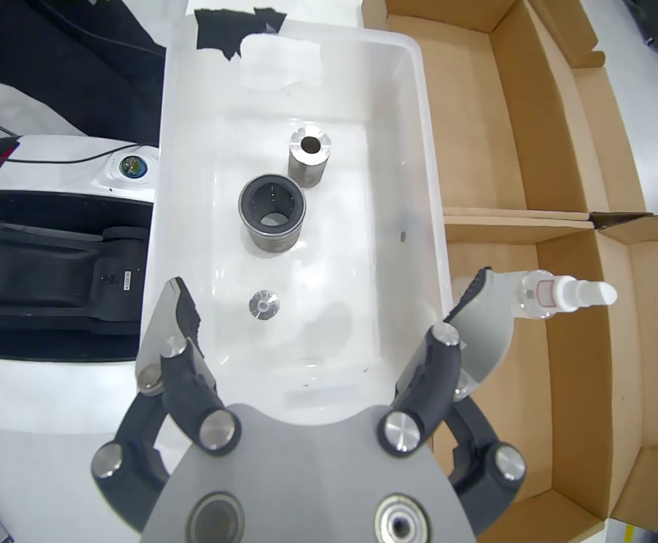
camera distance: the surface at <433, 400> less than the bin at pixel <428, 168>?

Yes.

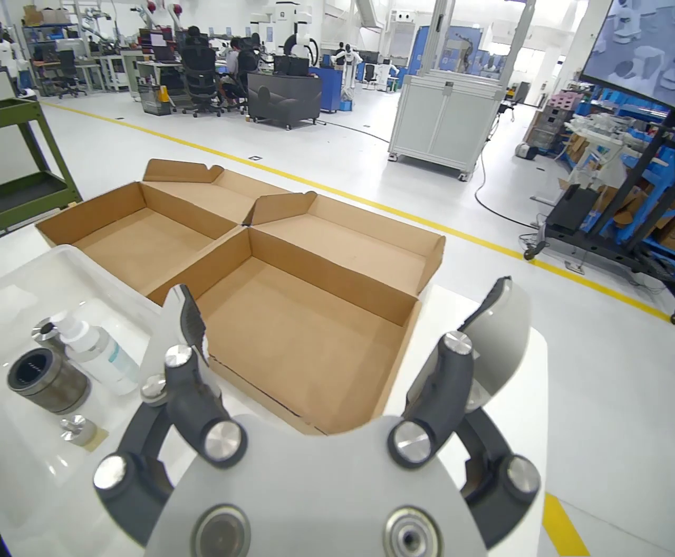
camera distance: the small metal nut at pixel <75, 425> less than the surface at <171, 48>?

Yes.

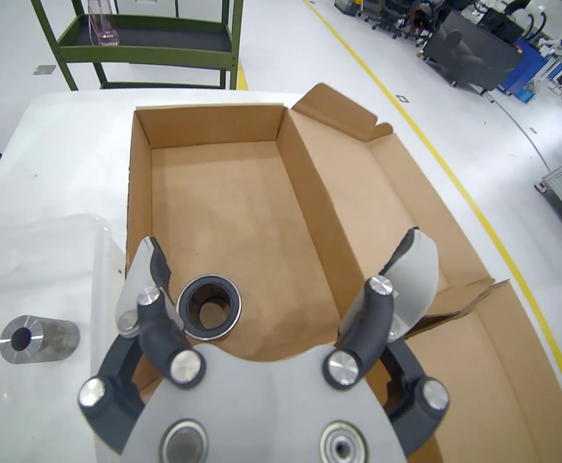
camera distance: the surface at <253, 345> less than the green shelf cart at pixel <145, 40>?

Yes.

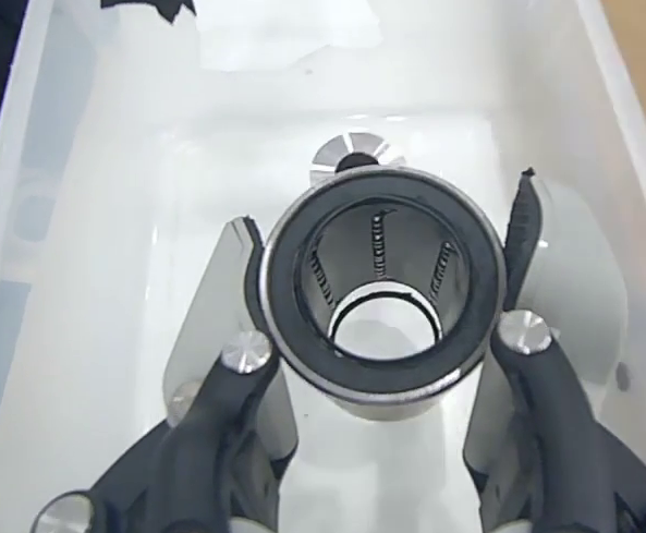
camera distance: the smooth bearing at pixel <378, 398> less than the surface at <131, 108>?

Yes.

